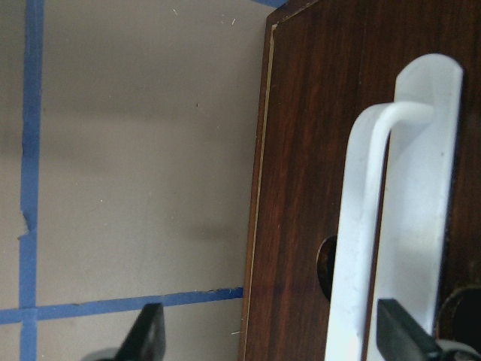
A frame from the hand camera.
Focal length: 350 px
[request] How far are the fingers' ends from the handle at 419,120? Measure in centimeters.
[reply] about 10.4 centimeters
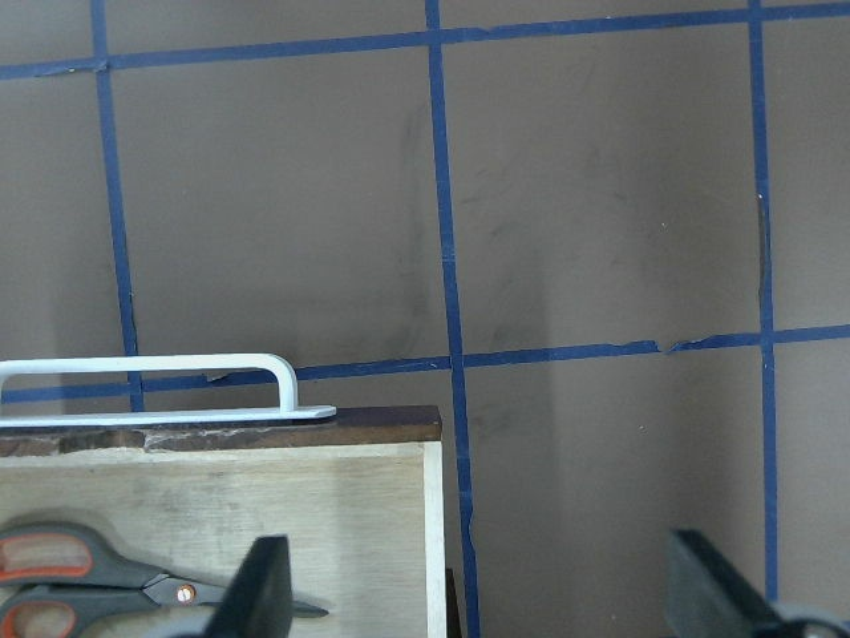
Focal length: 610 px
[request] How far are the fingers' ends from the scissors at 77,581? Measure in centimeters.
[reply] about 29.5 centimeters
